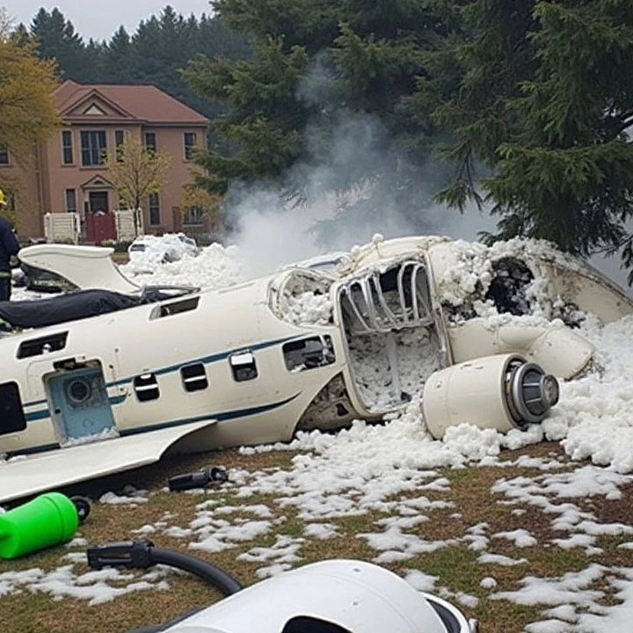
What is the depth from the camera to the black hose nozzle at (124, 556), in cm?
592.2
